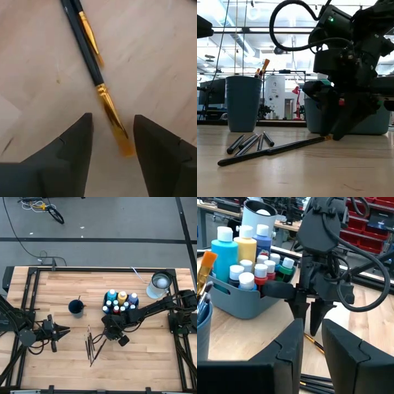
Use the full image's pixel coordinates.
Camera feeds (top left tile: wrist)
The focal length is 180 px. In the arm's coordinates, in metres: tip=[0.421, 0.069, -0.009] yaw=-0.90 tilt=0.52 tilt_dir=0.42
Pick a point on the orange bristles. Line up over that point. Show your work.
Orange bristles: at (116, 128)
Where the gripper would land: (116, 134)
Error right in the picture ≈ 0.000 m
Error up in the picture ≈ 0.003 m
Picture right, in the arm's axes = (cos(yaw), sin(yaw)) = (cos(-0.90), sin(-0.90)) = (0.622, -0.783)
Picture up, in the arm's axes = (-sin(yaw), cos(yaw)) = (0.783, 0.622)
Move = error right × picture right + error up × picture up = 0.000 × (0.622, -0.783) + 0.003 × (0.783, 0.622) = (0.002, 0.002) m
Target = tip + move = (0.421, 0.069) + (0.002, 0.002) = (0.423, 0.071) m
Distance to move = √(0.002² + 0.002²) = 0.003 m
Lined up before moving (within 0.02 m)? 0.003 < 0.02, so yes
